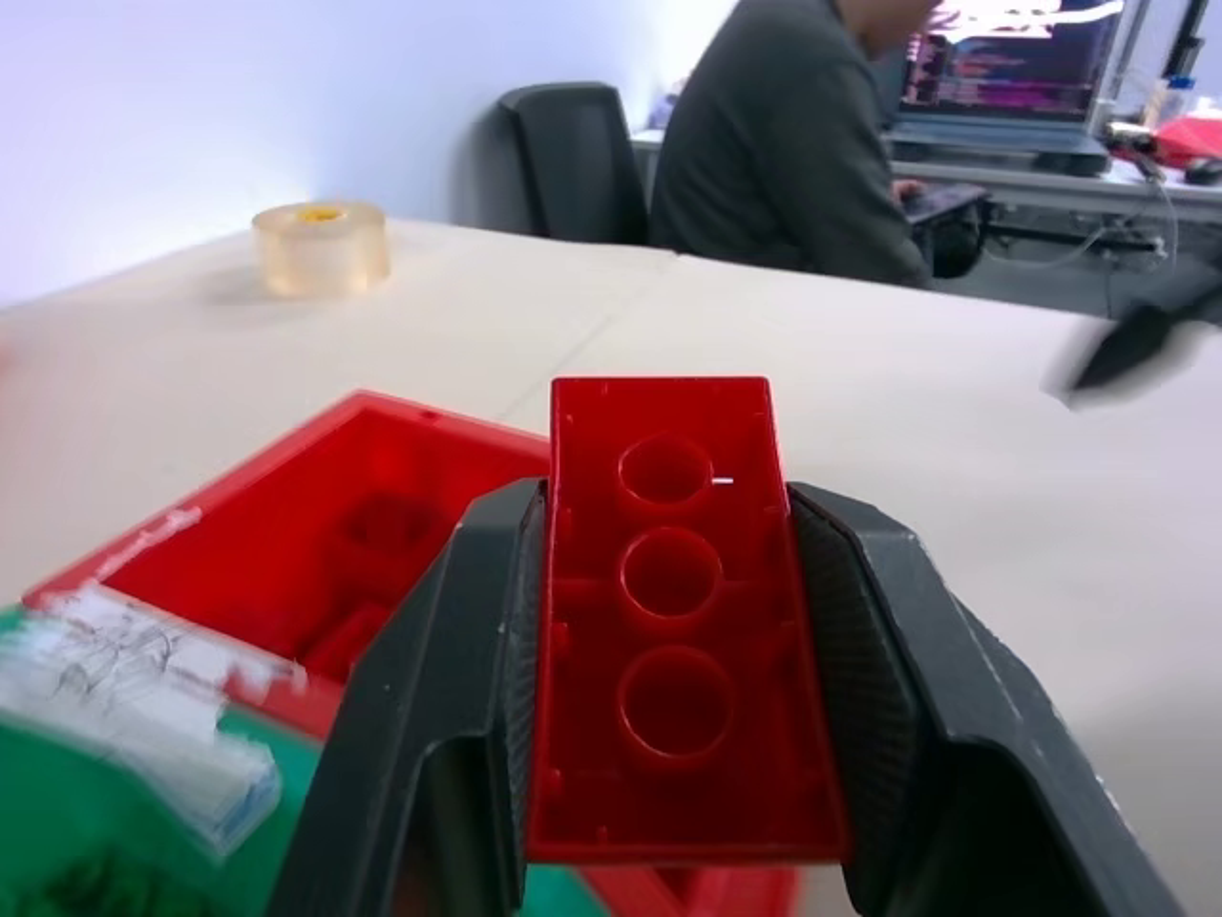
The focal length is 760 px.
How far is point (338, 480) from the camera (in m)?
0.274
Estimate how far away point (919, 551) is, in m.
0.073
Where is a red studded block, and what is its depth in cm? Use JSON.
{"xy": [676, 629], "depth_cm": 8.4}
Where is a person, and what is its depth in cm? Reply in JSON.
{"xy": [802, 134], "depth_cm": 85.0}
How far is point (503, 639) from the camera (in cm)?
6.3
